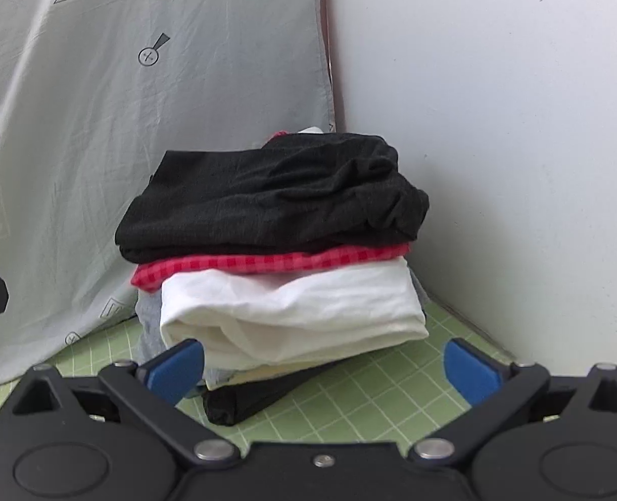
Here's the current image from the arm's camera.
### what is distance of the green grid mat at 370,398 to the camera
Its depth is about 16.5 inches.

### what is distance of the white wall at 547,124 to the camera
Its depth is about 10.8 inches.

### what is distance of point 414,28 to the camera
Its depth is about 14.7 inches.

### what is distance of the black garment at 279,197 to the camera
Its depth is about 12.2 inches.

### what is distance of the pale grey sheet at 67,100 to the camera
Its depth is about 16.6 inches.

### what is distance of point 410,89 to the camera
Its depth is about 16.8 inches.

